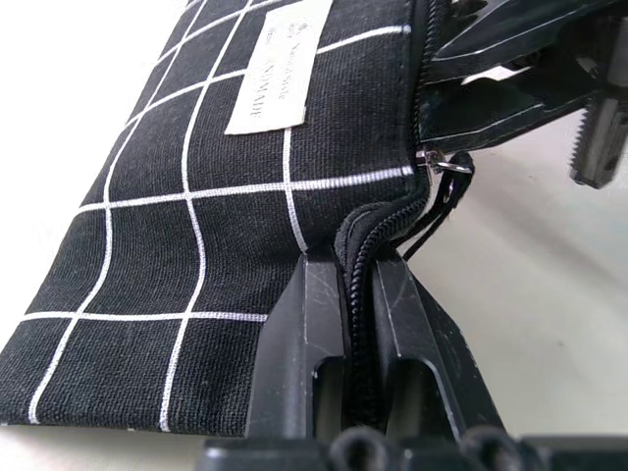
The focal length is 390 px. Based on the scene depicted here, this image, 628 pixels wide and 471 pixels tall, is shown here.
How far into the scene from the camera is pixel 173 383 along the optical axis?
0.093 m

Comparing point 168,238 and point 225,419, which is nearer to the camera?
point 225,419

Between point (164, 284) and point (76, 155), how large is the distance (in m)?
0.075

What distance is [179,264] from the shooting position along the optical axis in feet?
0.378

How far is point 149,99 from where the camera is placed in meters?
0.155

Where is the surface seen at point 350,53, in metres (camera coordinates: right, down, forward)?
(0.010, -0.050, 0.104)

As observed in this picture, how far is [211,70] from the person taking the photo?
13.9 centimetres

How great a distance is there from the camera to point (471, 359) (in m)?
0.063

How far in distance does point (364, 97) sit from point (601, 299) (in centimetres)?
16.0

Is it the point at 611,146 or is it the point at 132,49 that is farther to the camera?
the point at 132,49

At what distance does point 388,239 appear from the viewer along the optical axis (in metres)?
0.082

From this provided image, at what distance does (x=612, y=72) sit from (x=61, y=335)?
0.176 metres

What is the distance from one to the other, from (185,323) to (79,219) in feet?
0.195

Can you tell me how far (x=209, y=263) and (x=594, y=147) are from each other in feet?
0.415

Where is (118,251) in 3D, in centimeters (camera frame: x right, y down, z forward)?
(-6.3, 0.5, 12.3)

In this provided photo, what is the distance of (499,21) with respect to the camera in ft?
0.330

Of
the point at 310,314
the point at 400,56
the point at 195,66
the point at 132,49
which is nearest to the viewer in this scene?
the point at 310,314

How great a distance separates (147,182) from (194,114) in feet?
0.090

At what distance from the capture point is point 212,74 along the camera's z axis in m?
0.137

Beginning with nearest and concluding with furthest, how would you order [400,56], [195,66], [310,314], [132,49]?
[310,314], [400,56], [195,66], [132,49]

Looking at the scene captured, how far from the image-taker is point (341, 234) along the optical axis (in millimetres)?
86

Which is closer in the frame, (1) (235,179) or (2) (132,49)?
(1) (235,179)

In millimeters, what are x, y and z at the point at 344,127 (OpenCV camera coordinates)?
(8, -28, 99)
